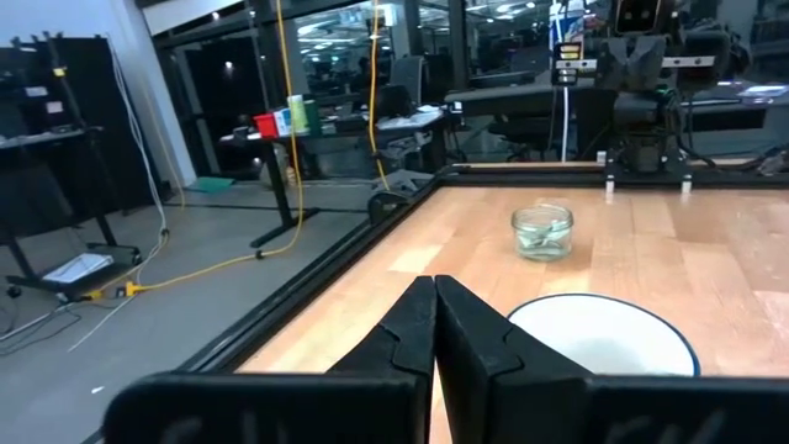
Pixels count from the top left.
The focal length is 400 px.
Question: I need the width of the container at (544,221). In cm, please. Answer in JSON.
Answer: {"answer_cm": 6.6}

Question: The container at (544,221) — depth? In cm, please. Answer in JSON.
Answer: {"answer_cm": 48.1}

